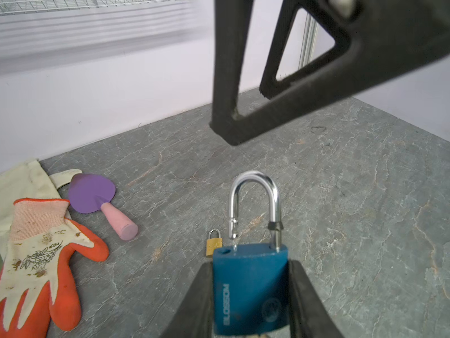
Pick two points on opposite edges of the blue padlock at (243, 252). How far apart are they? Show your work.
Actual size ≈ 3.6 cm
Opposite edges: (213, 253), (287, 252)
Size in pixels = sqrt((287 - 213)^2 + (253 - 252)^2) = 74 px
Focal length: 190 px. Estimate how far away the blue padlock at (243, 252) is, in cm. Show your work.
Distance from the camera = focal length * actual size / size in pixels = 190 * 3.6 / 74 = 9.2 cm
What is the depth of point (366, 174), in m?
0.407
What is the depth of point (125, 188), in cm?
38.9
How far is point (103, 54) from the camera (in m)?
0.439
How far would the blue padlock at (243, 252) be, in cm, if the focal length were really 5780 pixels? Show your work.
Distance from the camera = focal length * actual size / size in pixels = 5780 * 3.6 / 74 = 281.2 cm
